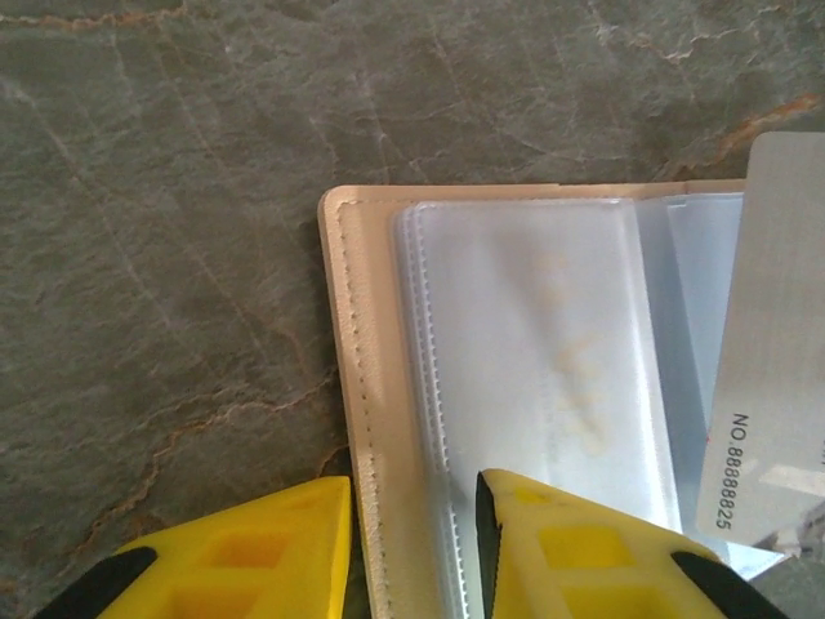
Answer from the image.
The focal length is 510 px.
(1) In a 1x2 grid whose cells are indexed by decreasing x, which cell contains the pale grey credit card near column 763, row 473, column 1 or column 0?
Solution: Column 0.
(2) After trading the spots of the pale grey credit card near column 763, row 473 and the beige wallet, which way would the beige wallet have moved in the picture, right or left?
Solution: Right.
